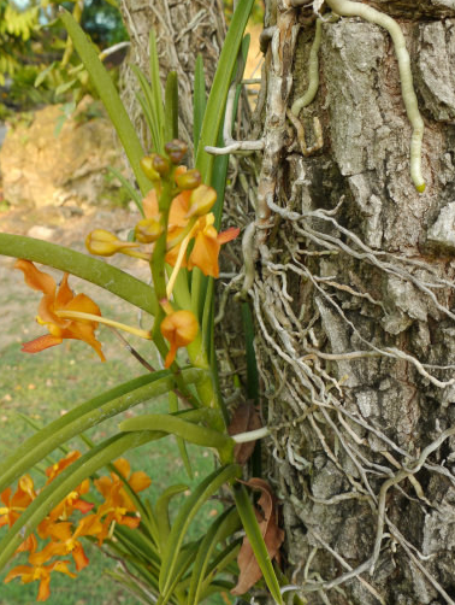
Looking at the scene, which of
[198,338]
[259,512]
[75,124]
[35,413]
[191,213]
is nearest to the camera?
[191,213]

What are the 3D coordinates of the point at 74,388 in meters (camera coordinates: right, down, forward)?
(-0.67, 0.37, 2.32)

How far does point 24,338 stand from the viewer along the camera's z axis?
2805mm

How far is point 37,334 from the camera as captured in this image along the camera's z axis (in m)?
2.83

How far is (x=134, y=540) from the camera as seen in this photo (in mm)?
897

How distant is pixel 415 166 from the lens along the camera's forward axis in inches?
18.8

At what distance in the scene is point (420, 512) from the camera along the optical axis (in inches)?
23.1

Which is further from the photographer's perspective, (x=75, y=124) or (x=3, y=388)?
(x=75, y=124)

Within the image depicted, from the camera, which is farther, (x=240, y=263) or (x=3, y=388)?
(x=3, y=388)

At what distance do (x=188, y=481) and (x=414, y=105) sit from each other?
1.55 metres

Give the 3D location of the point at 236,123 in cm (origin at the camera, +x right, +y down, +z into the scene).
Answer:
(1, -27, 78)

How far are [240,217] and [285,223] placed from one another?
21 centimetres

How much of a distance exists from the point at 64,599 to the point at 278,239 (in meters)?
1.24

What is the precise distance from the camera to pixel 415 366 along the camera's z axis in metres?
0.55

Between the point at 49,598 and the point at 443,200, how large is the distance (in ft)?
4.59

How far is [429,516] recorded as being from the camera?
58 centimetres

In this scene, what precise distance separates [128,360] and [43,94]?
3920mm

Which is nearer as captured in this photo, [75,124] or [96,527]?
[96,527]

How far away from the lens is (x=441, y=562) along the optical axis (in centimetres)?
59

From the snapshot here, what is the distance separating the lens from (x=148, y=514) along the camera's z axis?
34.5 inches

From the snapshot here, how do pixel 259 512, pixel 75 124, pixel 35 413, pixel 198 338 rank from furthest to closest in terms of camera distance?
pixel 75 124 > pixel 35 413 > pixel 259 512 > pixel 198 338

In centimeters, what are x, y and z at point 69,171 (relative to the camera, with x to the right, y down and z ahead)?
(-141, -117, 471)

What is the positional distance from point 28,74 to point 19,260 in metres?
5.28
